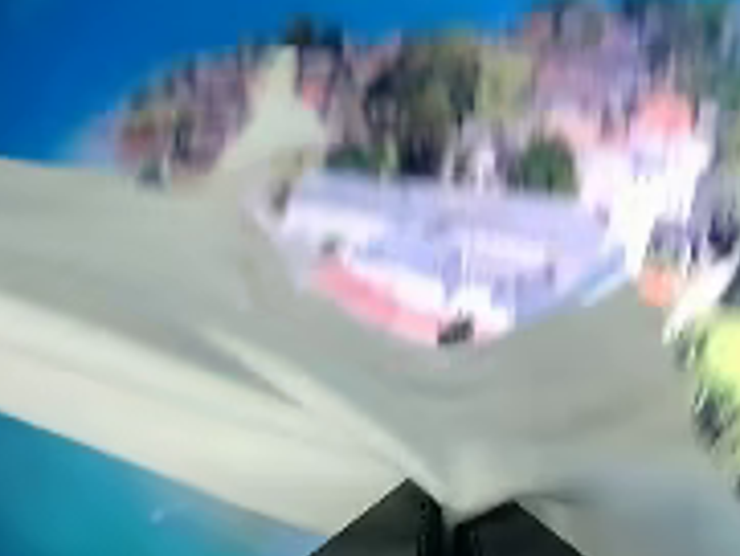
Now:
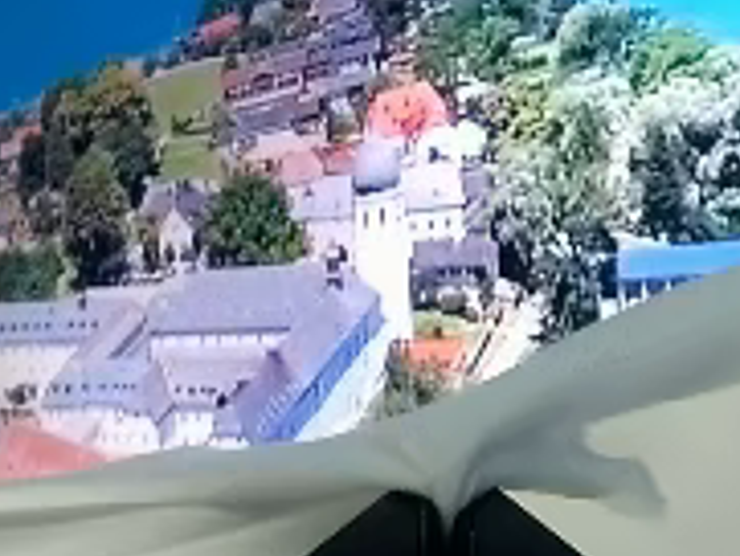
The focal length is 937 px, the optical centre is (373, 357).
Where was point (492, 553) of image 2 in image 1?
on the gripper
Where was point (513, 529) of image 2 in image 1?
on the gripper
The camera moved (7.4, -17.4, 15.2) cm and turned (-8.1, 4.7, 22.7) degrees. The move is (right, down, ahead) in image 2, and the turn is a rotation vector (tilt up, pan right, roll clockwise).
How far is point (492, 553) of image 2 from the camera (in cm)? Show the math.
Same point in image 1: it moves with the camera, so can't triangulate
Estimated depth ≈ 12.7 cm
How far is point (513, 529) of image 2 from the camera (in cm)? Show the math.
Same point in image 1: it moves with the camera, so can't triangulate
Estimated depth ≈ 13.5 cm
